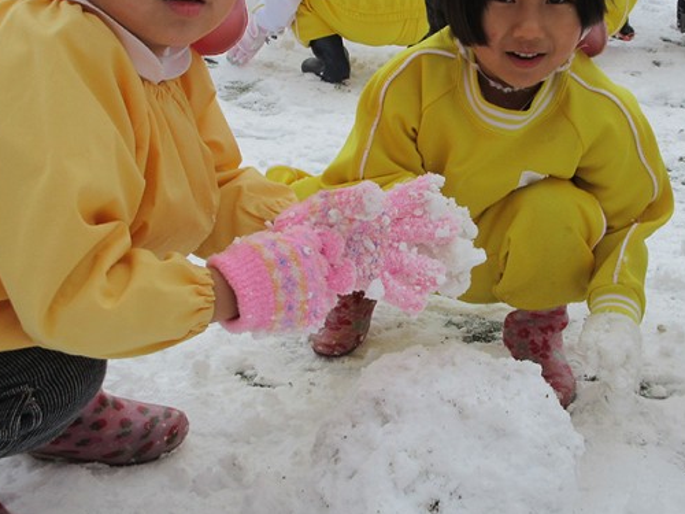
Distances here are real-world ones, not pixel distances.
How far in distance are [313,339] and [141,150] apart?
753mm

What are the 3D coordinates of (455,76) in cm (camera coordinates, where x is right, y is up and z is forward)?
(23, 36, 177)

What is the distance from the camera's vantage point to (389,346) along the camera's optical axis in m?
1.99

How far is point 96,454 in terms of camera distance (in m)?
1.59

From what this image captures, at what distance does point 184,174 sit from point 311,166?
1.50 metres

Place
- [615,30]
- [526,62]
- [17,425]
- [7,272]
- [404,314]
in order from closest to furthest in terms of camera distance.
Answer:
1. [7,272]
2. [17,425]
3. [526,62]
4. [404,314]
5. [615,30]

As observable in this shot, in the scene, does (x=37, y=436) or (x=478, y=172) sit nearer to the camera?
(x=37, y=436)

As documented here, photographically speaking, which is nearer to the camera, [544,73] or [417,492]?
[417,492]

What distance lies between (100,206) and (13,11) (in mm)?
284

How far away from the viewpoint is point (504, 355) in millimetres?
1929

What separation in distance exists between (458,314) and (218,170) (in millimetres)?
744

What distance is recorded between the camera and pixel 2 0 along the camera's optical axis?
127 cm

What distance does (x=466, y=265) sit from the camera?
1419mm

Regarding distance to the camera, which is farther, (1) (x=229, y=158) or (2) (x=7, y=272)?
(1) (x=229, y=158)

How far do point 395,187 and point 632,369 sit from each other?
1.80 feet

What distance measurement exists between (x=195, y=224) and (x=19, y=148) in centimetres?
42

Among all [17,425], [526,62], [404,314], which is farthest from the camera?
[404,314]

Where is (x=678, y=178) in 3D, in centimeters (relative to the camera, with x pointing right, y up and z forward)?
(111, 26, 286)

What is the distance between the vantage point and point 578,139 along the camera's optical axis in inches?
68.3

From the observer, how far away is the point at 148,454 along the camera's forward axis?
162 cm

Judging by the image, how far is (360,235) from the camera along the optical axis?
1.40 m

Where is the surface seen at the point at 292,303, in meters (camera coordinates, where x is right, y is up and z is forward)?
(-0.07, -0.06, 1.25)

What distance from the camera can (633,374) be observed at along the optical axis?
1.56 m
